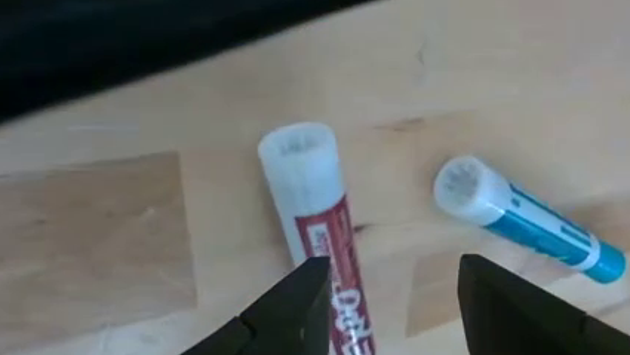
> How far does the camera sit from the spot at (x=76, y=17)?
~9.4 cm
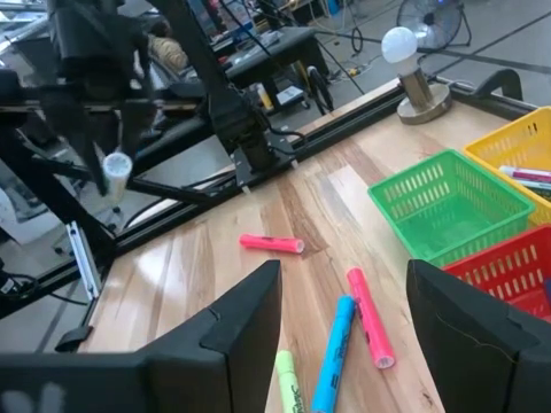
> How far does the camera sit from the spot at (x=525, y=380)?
~5.3 cm
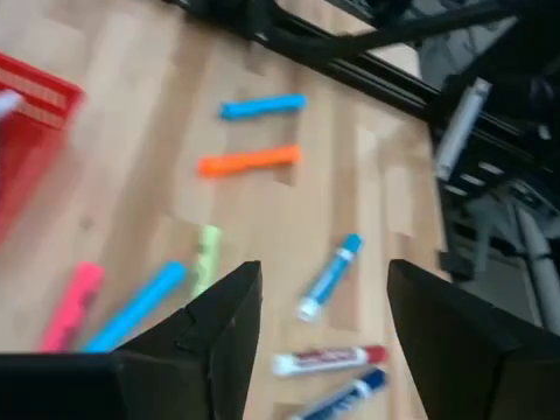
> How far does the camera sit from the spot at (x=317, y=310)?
~37.7 cm
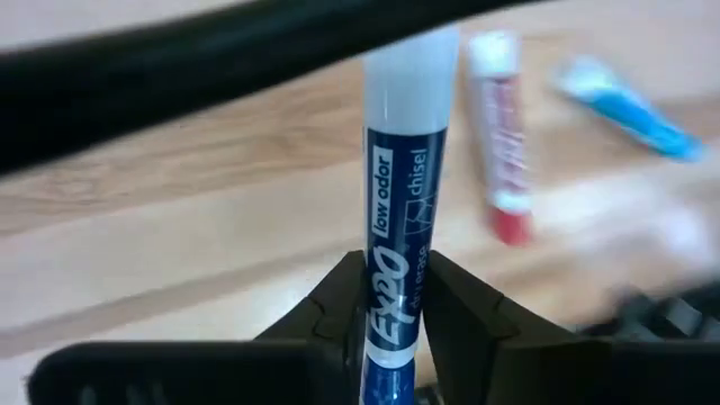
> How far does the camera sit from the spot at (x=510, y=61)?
~16.1 cm
